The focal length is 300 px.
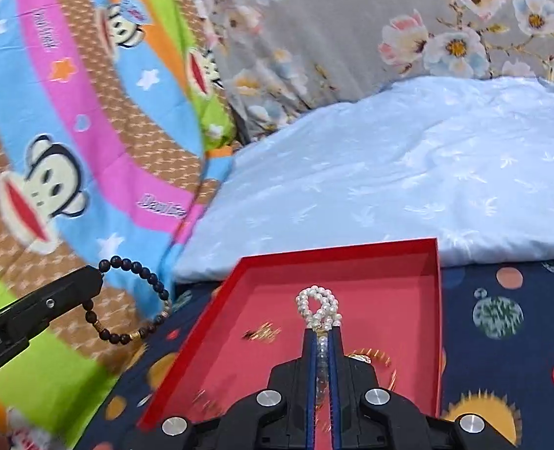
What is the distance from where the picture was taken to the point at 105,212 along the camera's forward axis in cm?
54.0

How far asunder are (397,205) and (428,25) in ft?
2.497

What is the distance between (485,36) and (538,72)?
0.220 meters

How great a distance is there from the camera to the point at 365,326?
274 millimetres

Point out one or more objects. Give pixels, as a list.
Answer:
- red tray (436, 321)
- pearl strand (319, 309)

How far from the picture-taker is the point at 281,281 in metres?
0.377

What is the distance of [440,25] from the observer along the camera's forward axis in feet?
2.288

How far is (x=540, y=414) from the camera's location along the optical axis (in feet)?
0.402

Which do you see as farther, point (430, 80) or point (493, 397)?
point (430, 80)

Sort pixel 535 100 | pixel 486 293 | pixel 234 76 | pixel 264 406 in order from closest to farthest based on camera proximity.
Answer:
pixel 264 406
pixel 486 293
pixel 535 100
pixel 234 76

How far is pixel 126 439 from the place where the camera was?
25.3 centimetres

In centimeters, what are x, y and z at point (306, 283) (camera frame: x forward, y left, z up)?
(36.1, -3.5, -7.1)

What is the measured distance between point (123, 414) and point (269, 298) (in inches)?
9.78

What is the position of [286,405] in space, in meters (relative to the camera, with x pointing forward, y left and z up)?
(0.073, -0.001, -0.049)

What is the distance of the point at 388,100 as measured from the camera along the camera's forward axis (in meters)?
0.880

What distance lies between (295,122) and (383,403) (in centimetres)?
99.2

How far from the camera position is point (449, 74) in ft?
2.638

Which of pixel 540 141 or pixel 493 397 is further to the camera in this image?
pixel 540 141
